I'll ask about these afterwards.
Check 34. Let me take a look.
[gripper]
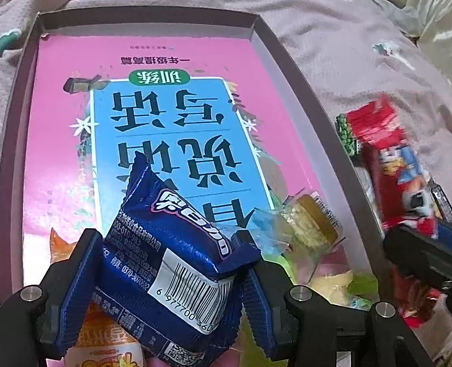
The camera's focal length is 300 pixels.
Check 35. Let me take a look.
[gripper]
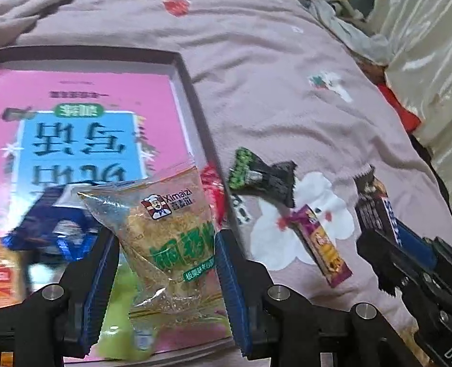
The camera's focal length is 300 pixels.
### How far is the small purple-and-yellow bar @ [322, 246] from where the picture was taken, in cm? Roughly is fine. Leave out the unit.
28

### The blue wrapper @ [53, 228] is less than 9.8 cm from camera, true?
No

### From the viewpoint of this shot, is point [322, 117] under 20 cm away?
No

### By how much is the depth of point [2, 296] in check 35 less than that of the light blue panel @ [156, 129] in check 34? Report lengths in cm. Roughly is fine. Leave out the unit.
7

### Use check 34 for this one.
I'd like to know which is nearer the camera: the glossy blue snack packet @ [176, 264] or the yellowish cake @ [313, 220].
glossy blue snack packet

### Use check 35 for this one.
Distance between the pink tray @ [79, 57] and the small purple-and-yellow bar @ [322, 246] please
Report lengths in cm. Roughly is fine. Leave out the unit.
32

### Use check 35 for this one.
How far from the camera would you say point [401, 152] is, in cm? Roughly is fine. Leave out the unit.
44

